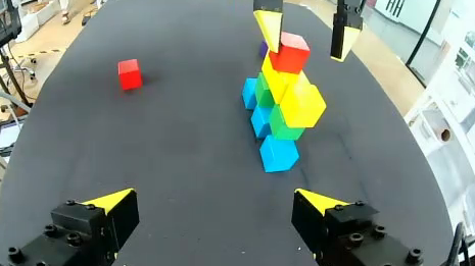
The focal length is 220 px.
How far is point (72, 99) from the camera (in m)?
0.261
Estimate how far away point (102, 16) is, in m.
0.449
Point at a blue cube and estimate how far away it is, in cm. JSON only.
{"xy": [279, 154], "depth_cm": 21.4}
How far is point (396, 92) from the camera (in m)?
1.843
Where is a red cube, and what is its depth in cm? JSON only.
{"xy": [129, 67], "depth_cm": 27.4}
